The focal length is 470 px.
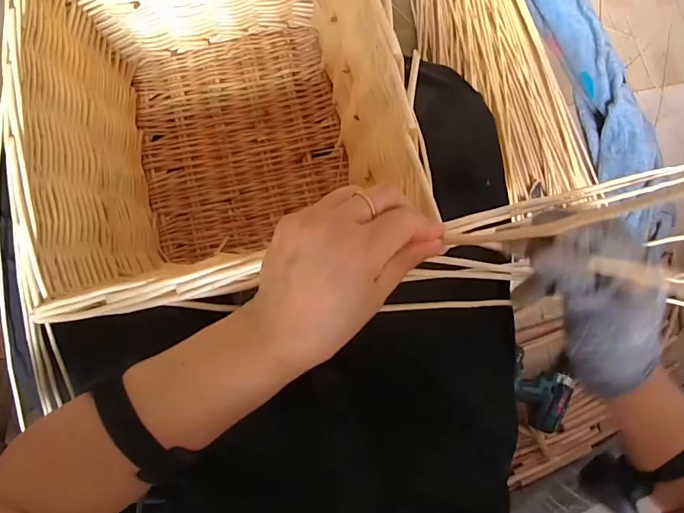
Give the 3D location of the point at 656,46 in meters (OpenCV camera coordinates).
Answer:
(0.730, -0.456, 0.818)

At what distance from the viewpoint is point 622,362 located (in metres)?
0.225

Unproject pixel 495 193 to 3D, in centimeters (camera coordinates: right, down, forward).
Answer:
(12.1, -4.8, 35.4)

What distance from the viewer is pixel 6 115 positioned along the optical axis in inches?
10.44

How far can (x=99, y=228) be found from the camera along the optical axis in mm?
391

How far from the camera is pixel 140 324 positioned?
15.09 inches

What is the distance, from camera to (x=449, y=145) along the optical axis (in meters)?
0.360

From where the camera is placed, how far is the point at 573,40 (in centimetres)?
73.0

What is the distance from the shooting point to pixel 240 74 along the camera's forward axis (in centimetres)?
56.4

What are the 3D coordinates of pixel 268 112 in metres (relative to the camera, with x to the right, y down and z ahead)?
(-0.094, -0.181, 0.569)

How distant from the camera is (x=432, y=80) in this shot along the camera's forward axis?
36.7 cm

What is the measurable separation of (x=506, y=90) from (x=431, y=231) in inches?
23.24

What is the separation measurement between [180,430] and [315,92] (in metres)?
0.461

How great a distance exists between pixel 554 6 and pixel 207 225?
72.4 centimetres

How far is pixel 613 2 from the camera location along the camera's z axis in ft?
2.641
